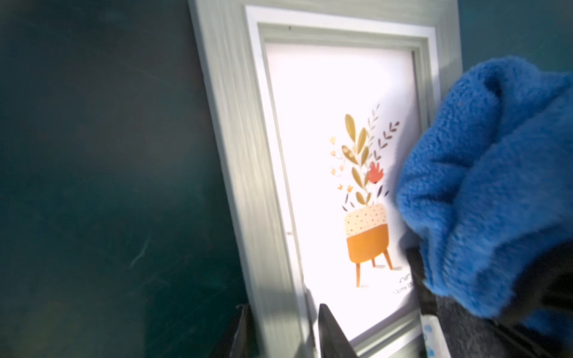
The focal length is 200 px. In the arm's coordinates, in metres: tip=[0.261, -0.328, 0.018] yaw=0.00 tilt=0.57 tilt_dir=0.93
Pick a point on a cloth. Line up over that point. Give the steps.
Cloth: pixel (496, 186)
Where the gripper would land: (284, 299)
Offset right in the picture ~ 0.081 m
Offset up in the picture ~ 0.050 m
Picture right, in the arm's axes = (cos(yaw), sin(yaw)) = (cos(0.00), sin(0.00)) = (1.000, 0.000)
Picture up, in the arm's axes = (-sin(yaw), cos(yaw)) = (0.000, 1.000)
Move = offset right * picture right + offset up * picture up = 0.081 * (1.000, 0.000) + 0.050 * (0.000, 1.000) = (0.081, 0.050) m
Target = tip + move = (0.261, -0.328) + (0.081, 0.050) = (0.342, -0.278) m
Length of the move = sqrt(0.081**2 + 0.050**2) = 0.095 m
Already lined up (within 0.02 m)? 0.095 >= 0.02, so no
